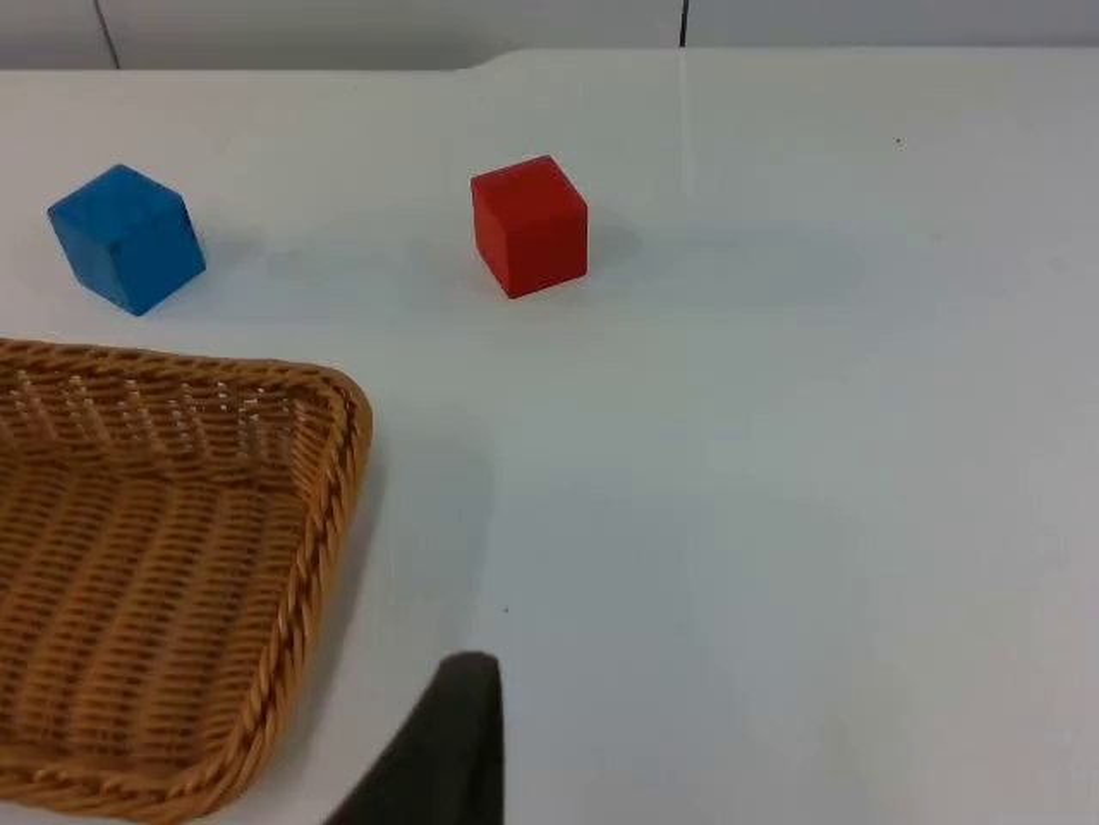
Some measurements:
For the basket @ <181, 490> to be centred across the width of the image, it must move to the right.
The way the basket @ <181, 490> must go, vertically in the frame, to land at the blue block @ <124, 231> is up.
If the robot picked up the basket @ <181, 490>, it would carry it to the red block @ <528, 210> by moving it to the right in the frame.
